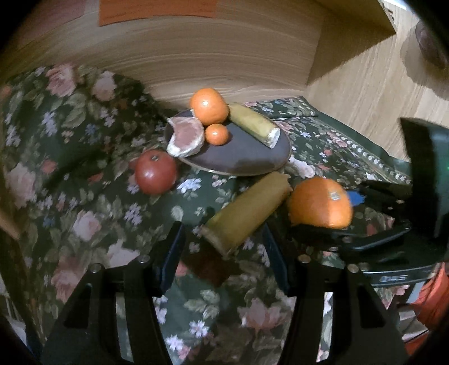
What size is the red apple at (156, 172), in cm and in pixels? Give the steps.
Real size ≈ 4.7 cm
Edge pixels: (156, 149), (156, 195)
Size in pixels = 195 − 149 = 46 px
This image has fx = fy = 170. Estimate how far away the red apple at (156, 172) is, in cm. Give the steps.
Depth = focal length × real size / size in pixels = 170 × 4.7 / 46 = 17.4 cm
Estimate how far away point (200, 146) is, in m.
0.218
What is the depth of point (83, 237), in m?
0.129
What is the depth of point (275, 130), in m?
0.239
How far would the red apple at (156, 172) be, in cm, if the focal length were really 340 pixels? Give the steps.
Depth = focal length × real size / size in pixels = 340 × 4.7 / 46 = 34.7 cm
